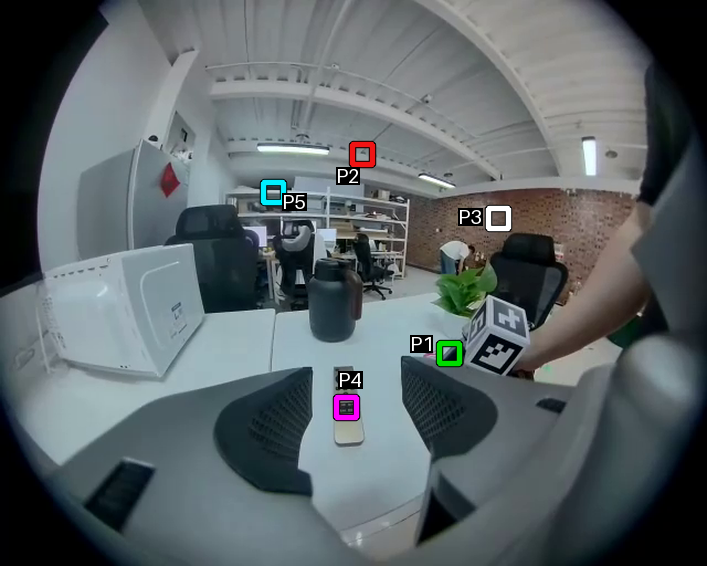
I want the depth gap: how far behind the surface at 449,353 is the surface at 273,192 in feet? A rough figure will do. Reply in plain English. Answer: 8 ft.
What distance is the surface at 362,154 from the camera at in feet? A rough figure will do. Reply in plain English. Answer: I'd estimate 10 ft.
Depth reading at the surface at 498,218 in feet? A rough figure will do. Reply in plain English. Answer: Around 11 ft.
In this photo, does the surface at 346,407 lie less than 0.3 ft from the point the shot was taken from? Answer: No.
